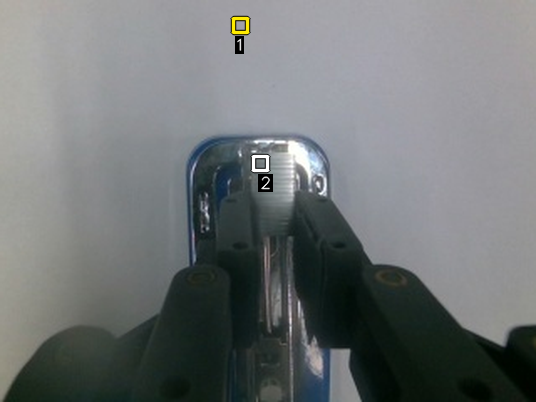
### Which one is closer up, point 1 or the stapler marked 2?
The stapler marked 2.

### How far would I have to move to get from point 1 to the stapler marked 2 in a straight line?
82 millimeters.

